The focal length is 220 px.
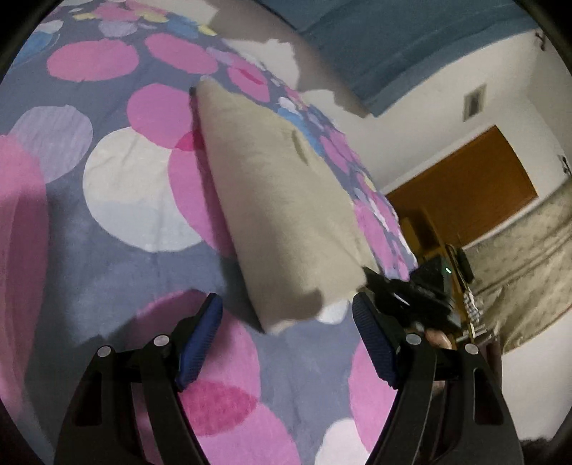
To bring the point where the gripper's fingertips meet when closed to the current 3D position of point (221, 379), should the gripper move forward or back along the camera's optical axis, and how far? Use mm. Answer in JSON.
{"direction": "back", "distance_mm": 36}

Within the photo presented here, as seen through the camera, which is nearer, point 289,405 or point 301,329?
point 289,405

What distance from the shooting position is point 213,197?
0.522 feet

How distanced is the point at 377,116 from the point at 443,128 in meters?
0.92

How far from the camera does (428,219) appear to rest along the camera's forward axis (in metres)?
1.63

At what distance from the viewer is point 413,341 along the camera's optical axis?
6.9 centimetres

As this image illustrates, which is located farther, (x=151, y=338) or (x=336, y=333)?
(x=336, y=333)

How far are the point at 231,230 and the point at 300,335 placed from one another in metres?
0.09

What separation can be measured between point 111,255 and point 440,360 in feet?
0.53

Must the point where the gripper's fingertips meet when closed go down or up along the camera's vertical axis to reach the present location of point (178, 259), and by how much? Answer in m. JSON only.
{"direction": "up", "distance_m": 0.022}

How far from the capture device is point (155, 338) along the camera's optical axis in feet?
0.22

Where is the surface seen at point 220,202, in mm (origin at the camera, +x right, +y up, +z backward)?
(-49, 25, -153)

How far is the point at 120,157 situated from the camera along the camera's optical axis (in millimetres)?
106

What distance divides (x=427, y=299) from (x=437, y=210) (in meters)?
1.96

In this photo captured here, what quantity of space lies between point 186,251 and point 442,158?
237.9 centimetres

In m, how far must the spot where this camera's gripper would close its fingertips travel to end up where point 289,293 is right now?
0.009

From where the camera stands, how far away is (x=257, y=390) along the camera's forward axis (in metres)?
0.10

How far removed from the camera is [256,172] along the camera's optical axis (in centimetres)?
14.7

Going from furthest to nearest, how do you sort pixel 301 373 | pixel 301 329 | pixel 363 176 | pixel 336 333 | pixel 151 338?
pixel 363 176 > pixel 336 333 > pixel 301 329 > pixel 301 373 > pixel 151 338

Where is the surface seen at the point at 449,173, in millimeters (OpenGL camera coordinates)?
(1574, 626, -1624)

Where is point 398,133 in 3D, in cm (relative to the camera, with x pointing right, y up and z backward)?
(76.1, 71.1, -123.6)

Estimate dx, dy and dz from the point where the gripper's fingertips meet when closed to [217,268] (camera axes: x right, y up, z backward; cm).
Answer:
(-4.4, 1.5, -0.3)

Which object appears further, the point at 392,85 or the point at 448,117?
the point at 448,117

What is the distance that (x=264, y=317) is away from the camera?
0.13m

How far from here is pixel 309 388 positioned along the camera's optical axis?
131 millimetres

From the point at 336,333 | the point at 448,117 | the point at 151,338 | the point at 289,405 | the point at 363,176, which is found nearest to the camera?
the point at 151,338

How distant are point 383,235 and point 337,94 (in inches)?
27.72
